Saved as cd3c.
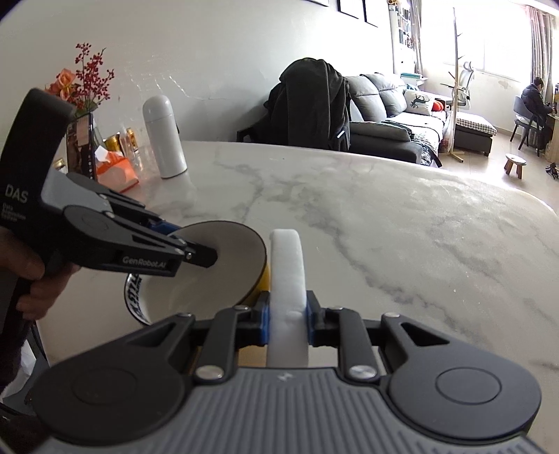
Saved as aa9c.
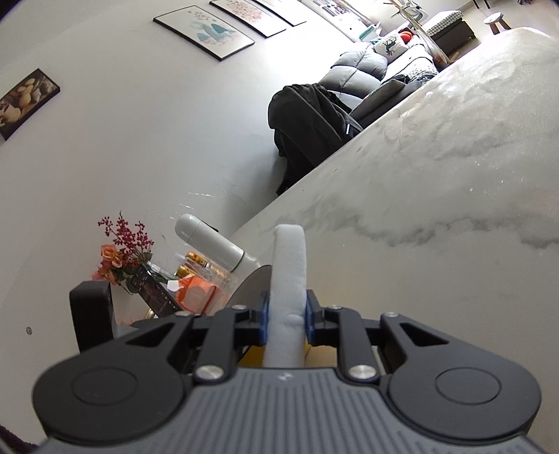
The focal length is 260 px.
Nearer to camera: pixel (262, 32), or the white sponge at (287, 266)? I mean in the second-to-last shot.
Should be the white sponge at (287, 266).
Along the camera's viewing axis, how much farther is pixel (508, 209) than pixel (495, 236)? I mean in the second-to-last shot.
Around 40 mm deeper.
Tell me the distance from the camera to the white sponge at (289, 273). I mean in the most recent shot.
I'd say 128 mm.
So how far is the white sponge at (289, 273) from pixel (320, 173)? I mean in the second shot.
approx 429 mm
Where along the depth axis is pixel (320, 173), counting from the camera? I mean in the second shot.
Depth: 527 mm.
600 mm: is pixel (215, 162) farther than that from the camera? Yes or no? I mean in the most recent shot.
yes
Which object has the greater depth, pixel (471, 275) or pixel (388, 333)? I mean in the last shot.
It's pixel (471, 275).
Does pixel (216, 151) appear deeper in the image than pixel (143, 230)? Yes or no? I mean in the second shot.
yes
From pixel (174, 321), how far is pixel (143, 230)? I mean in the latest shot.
roughly 1016 mm
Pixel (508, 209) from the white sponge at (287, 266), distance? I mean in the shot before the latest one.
~382 mm
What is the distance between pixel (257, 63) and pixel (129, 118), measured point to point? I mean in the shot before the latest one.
The distance is about 762 mm.
